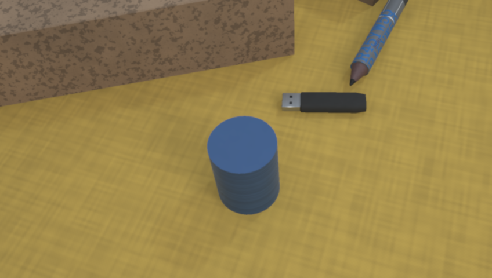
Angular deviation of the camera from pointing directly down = 36 degrees
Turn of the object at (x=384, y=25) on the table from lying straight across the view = 61 degrees
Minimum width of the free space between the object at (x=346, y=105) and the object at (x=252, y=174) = 4 cm
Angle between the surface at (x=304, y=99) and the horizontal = 1 degree
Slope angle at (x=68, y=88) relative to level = 90 degrees
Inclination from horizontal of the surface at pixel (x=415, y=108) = 0 degrees
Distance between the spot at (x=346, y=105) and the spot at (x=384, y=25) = 7 cm
